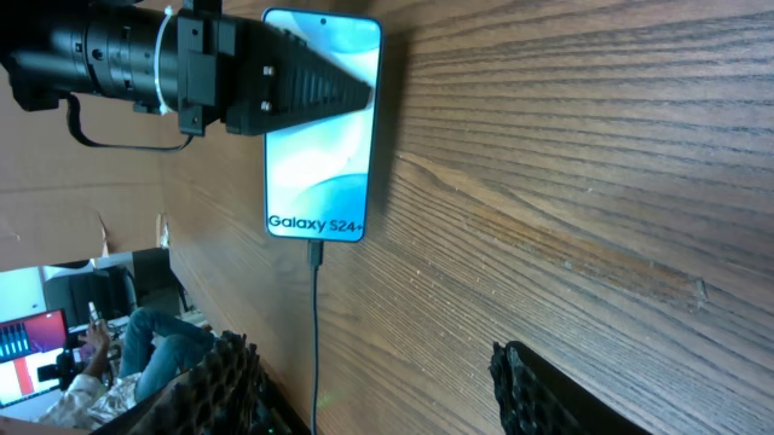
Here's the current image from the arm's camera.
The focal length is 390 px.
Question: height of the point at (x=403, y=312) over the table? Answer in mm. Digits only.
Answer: 0

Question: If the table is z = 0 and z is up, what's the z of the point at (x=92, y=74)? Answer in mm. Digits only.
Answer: 173

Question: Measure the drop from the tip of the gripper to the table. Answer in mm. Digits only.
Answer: 153

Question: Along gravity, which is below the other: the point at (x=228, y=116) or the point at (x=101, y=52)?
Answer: point at (x=228, y=116)

